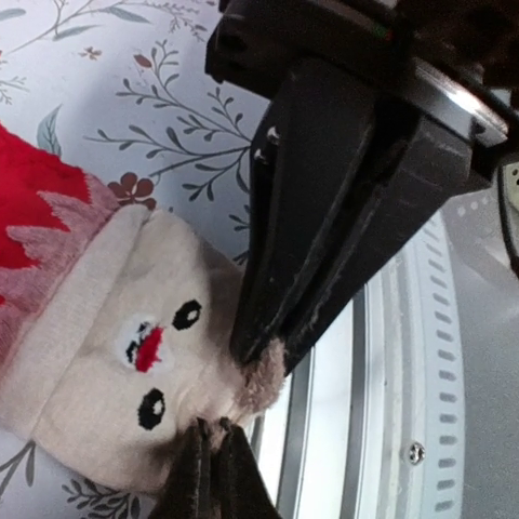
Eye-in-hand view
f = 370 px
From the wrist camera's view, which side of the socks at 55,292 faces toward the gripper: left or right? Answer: right
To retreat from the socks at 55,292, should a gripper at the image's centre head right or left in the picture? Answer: right
